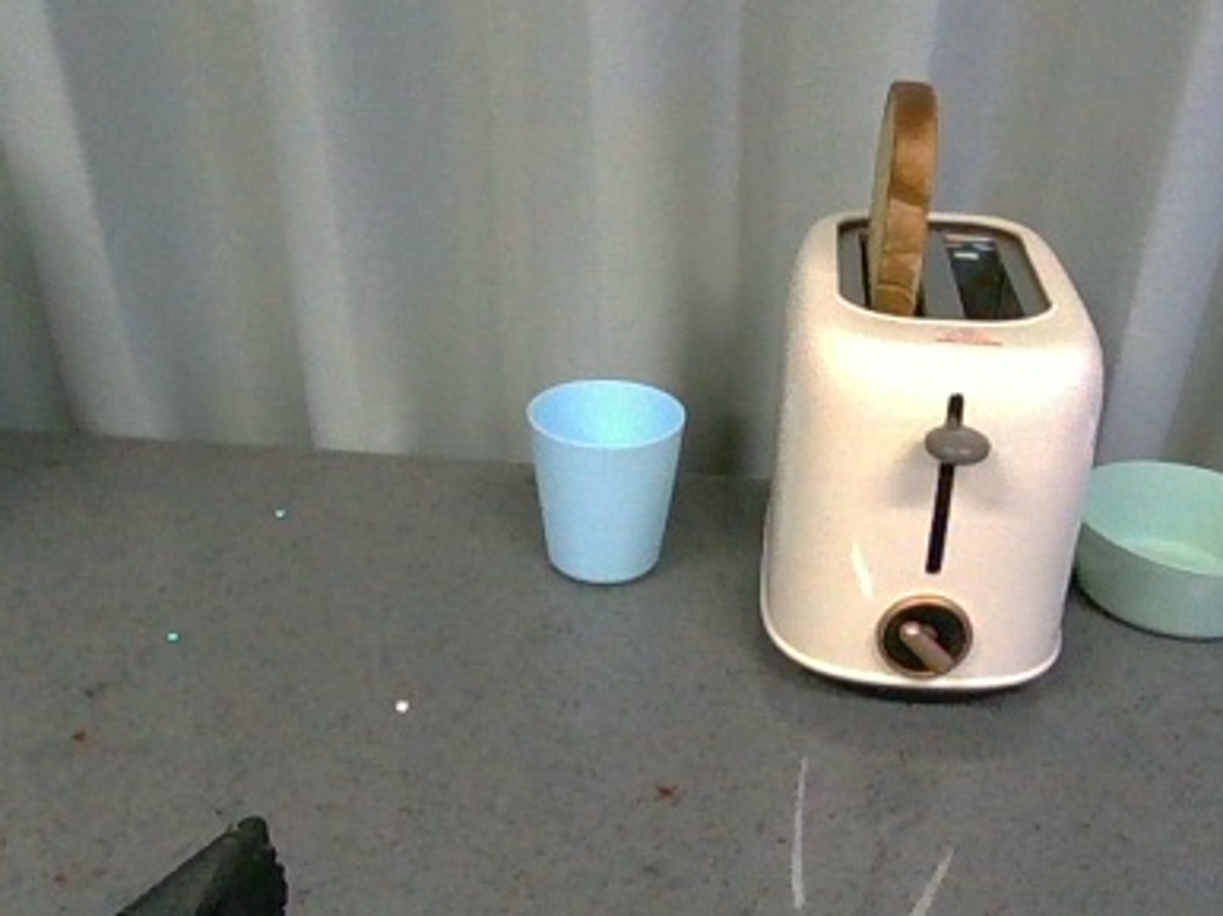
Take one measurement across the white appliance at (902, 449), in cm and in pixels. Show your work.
Actual size ≈ 12.3 cm
Edge pixels: (782, 437), (1087, 469)
Size in pixels = √((1087 - 782)² + (469 - 437)²) = 307 px
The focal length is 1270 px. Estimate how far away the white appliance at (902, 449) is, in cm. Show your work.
Distance from the camera = focal length × actual size / size in pixels = 1270 × 12.3 / 307 = 50.9 cm
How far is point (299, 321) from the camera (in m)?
0.735
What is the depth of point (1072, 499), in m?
0.514
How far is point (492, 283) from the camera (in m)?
0.738
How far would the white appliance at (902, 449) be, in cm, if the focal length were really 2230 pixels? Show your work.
Distance from the camera = focal length × actual size / size in pixels = 2230 × 12.3 / 307 = 89.3 cm
